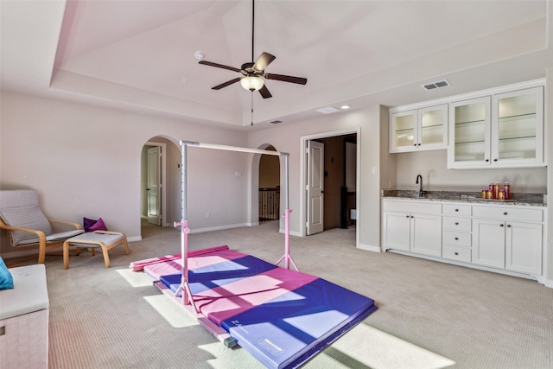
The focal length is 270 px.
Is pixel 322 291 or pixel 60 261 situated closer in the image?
pixel 322 291

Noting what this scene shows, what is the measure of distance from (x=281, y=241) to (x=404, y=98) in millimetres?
3289

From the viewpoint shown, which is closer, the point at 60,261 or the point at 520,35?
the point at 520,35

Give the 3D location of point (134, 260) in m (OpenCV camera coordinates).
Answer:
(-2.07, 1.11, 3.91)

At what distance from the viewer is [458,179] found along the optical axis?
14.3ft

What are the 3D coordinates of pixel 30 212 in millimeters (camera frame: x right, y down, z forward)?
(-3635, 409, 3971)

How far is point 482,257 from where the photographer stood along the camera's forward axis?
141 inches

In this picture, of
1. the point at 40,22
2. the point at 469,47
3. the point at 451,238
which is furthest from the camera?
the point at 451,238

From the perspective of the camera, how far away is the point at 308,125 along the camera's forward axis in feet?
18.5

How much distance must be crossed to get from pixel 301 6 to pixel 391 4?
3.58 ft

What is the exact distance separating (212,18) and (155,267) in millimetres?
3634

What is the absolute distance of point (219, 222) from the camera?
6.58 m

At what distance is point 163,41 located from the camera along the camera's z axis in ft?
13.4

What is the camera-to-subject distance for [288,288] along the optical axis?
9.12 feet

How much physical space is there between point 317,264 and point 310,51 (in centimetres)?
316

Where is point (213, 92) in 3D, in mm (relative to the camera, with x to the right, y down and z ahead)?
(-1245, -1837, 5336)

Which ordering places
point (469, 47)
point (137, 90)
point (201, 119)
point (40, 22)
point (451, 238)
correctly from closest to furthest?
point (40, 22) → point (469, 47) → point (451, 238) → point (137, 90) → point (201, 119)

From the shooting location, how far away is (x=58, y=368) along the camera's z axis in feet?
5.55

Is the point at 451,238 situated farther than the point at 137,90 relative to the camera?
No

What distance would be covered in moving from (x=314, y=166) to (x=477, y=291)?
3.69m

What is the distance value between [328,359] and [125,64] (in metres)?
4.74

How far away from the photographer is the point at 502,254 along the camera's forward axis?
3422 mm

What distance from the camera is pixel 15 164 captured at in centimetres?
409
